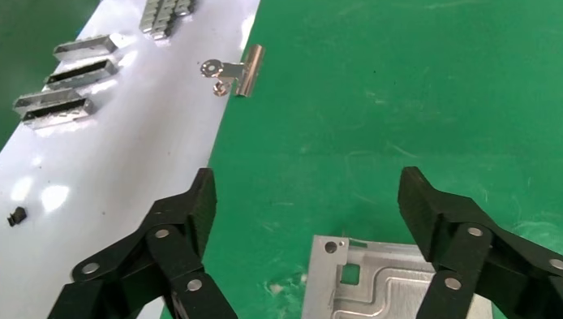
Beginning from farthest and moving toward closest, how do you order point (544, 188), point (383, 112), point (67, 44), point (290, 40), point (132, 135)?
point (67, 44), point (132, 135), point (290, 40), point (383, 112), point (544, 188)

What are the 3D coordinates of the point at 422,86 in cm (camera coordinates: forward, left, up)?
(32.4, -13.0, 6.7)

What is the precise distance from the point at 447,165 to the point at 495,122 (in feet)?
0.189

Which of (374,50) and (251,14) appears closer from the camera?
(374,50)

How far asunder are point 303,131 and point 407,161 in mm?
97

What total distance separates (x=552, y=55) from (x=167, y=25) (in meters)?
0.615

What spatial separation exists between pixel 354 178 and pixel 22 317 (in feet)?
1.428

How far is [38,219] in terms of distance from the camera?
1.672 feet

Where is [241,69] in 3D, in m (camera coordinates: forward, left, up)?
(0.386, 0.044, 0.098)

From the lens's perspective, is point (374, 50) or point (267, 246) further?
point (374, 50)

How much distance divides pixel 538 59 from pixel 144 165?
19.01 inches

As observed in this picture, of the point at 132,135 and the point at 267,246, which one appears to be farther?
the point at 132,135

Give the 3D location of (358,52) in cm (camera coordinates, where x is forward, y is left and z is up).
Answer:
(36.9, -8.0, 11.2)

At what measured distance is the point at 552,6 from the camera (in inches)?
13.38

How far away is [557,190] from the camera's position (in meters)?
0.245

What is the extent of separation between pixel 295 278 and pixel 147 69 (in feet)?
1.722

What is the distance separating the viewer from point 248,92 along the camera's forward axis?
372 mm

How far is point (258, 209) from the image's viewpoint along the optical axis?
29.7 centimetres

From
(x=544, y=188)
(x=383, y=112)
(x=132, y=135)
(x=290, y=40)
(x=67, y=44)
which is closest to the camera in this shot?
(x=544, y=188)

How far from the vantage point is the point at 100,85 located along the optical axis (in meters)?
0.652

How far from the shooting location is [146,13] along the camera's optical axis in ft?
2.353

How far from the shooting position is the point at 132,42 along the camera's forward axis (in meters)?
0.703

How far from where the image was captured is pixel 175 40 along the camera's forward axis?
0.671m
